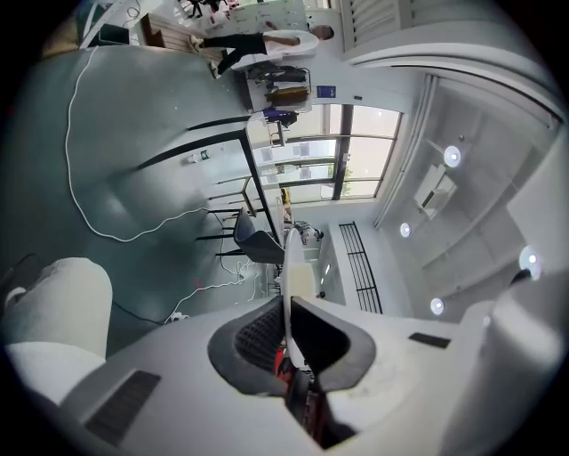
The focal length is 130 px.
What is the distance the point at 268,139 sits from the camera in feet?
3.429

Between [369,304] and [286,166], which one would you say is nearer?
[286,166]

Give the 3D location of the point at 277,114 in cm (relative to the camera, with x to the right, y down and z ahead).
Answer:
(-19.5, -265.0, 254.9)

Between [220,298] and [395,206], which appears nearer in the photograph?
[220,298]

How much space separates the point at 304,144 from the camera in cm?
373.9

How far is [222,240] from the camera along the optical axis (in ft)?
4.959

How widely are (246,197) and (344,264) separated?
15.638ft

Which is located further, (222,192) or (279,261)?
(222,192)

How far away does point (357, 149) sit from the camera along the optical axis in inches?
146.21

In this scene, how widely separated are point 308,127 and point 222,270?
4104 millimetres

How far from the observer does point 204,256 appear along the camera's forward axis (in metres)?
1.168

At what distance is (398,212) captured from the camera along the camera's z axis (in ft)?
15.832

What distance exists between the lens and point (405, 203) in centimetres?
439.1

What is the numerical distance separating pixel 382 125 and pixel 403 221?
3838 mm

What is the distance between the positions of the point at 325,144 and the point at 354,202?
8.614 ft

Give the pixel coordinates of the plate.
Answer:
[291, 253]

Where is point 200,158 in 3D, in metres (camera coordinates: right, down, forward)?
(-0.811, -0.664, 1.061)

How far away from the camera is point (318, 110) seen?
2900mm
